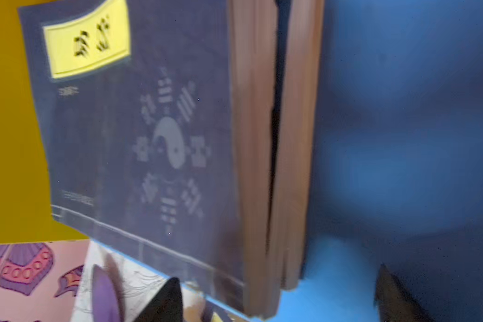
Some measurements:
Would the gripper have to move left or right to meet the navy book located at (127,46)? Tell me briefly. Looks like left.
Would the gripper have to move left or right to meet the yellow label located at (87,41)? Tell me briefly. Looks like left.
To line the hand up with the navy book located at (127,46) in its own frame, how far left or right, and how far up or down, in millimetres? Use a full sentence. It's 66 mm to the left and 51 mm up in the gripper's frame.
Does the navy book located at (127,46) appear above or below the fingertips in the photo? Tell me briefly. In the photo, the navy book located at (127,46) is above the fingertips.
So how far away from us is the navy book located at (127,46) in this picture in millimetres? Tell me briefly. About 142 mm from the camera.
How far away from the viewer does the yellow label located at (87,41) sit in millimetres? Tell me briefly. Estimated at 171 mm.
